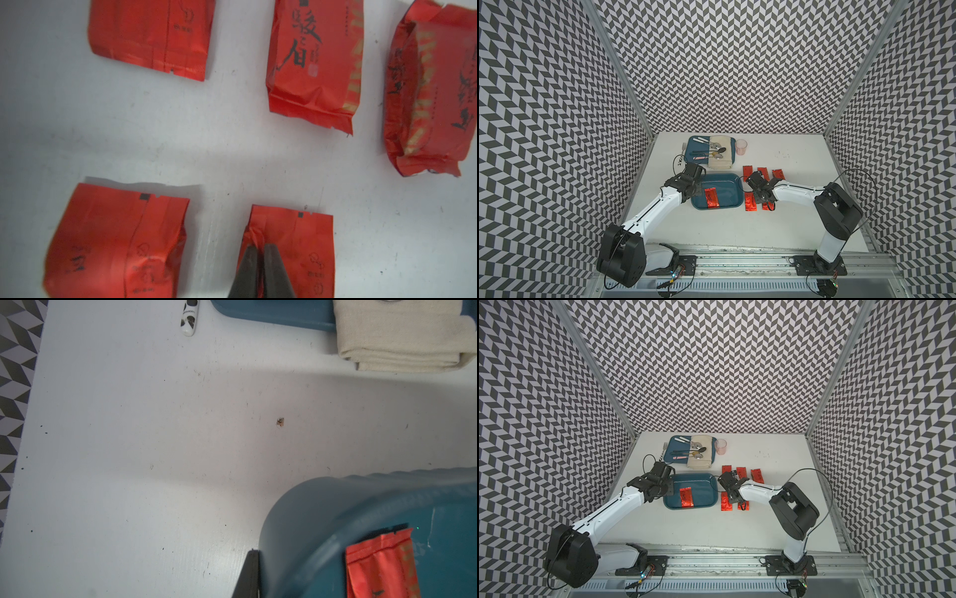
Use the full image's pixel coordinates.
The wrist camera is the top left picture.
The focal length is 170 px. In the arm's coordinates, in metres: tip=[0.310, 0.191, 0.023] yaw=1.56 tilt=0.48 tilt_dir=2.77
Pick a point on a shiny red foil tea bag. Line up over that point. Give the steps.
Shiny red foil tea bag: pixel (297, 245)
Going straight down, the gripper lands at: (252, 249)
Gap right in the picture ≈ 0.024 m
Gap up in the picture ≈ 0.004 m
Picture right, in the arm's axes = (cos(yaw), sin(yaw)) = (cos(1.56), sin(1.56)) = (0.011, 1.000)
Picture up, in the arm's axes = (-sin(yaw), cos(yaw)) = (-1.000, 0.011)
Move = gap right * picture right + gap up * picture up = 0.024 * (0.011, 1.000) + 0.004 * (-1.000, 0.011) = (-0.004, 0.024) m
Target = tip + move = (0.310, 0.191) + (-0.004, 0.024) = (0.306, 0.215) m
Length of the move = sqrt((-0.004)^2 + 0.024^2) = 0.024 m
Lined up before the move (within 0.02 m)? 0.024 >= 0.02, so no
